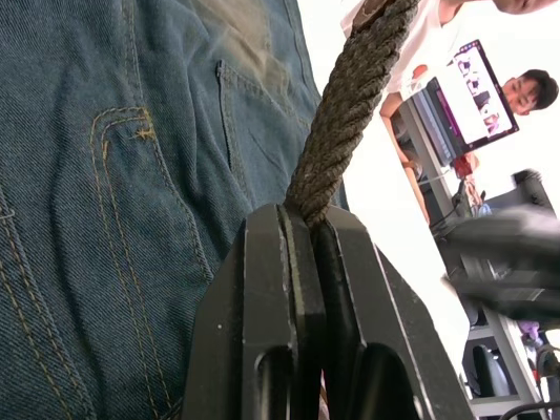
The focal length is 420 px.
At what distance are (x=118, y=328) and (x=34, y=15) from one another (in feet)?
0.465

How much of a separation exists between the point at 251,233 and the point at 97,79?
15.8 centimetres

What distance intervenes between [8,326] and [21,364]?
13 millimetres

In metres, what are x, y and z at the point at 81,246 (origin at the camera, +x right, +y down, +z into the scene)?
(-0.076, 0.014, 0.157)

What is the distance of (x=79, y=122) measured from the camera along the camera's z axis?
0.176 meters

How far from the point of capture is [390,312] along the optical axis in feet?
0.202

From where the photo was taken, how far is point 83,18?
7.80 inches

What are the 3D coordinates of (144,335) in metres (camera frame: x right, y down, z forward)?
(-0.053, 0.049, 0.161)

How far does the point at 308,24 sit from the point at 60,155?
1.576 feet

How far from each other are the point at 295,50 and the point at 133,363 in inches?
15.73

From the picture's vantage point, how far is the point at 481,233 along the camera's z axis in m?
0.154

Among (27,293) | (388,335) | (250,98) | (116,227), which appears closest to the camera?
(388,335)

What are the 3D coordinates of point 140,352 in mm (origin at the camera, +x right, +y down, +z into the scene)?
(-53, 53, 156)

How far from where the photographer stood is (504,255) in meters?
0.155

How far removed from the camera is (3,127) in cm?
15.3

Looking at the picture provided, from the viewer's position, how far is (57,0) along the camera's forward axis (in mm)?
190

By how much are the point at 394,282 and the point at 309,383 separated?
0.021 metres

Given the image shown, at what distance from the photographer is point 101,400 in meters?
0.138

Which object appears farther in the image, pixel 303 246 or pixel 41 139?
pixel 41 139

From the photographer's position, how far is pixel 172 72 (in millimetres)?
237

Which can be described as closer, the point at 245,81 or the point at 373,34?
the point at 373,34

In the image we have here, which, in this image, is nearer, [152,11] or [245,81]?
[152,11]

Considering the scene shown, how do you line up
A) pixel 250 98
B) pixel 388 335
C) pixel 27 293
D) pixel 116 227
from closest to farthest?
pixel 388 335 < pixel 27 293 < pixel 116 227 < pixel 250 98
